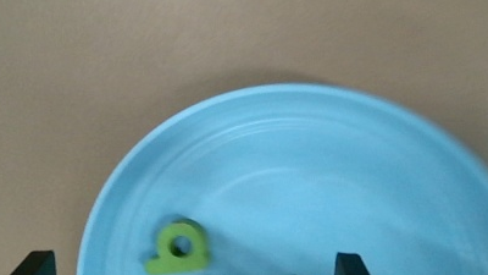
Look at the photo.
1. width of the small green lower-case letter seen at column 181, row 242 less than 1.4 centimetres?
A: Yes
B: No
B: No
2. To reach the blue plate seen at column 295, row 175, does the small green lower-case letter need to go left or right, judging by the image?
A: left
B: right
B: right
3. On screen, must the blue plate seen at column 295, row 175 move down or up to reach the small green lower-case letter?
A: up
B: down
B: down
